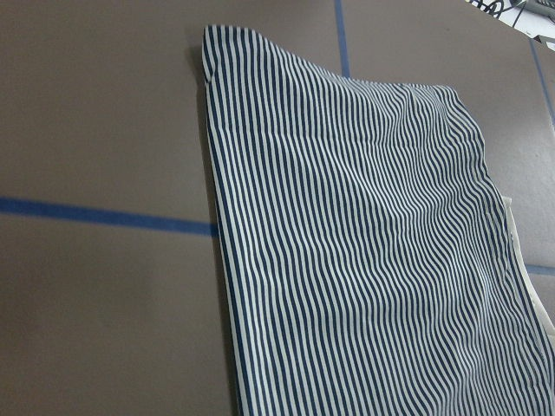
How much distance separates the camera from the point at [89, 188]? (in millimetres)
The estimated depth of the point at [89, 188] from the camera is 258 mm.

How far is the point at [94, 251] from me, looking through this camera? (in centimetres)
The camera is separated from the point at [94, 251] by 24.7 cm.

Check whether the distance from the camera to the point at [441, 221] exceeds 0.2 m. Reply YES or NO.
YES

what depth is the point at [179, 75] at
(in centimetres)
Along the camera's viewing axis, the point at [179, 75] is 31.9 cm out.

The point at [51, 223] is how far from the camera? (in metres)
The range from the camera to the point at [51, 223] is 0.241 m.

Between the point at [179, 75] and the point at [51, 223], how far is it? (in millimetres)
A string stretched from the point at [51, 223] to the point at [179, 75] would measure 149 mm.

